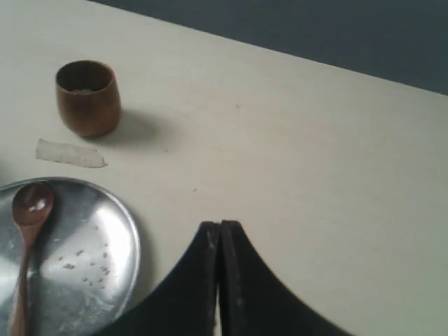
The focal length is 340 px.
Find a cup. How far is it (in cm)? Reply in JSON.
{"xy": [87, 96], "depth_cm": 38.8}
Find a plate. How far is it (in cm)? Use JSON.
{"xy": [85, 265], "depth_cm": 34.4}
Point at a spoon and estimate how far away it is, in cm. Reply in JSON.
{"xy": [33, 199], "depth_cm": 37.5}
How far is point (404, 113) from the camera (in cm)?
57.8
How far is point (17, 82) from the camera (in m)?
0.495
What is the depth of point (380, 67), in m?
0.848
